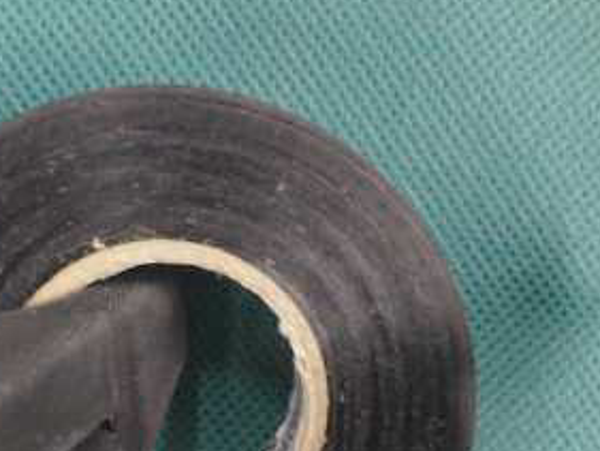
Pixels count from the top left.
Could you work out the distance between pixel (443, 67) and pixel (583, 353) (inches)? 1.6
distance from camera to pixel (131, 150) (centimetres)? 14.6
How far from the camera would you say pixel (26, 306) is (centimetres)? 14.7
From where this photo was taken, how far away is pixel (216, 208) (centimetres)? 14.8
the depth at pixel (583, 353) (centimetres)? 17.1
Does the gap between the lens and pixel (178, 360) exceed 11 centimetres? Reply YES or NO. YES
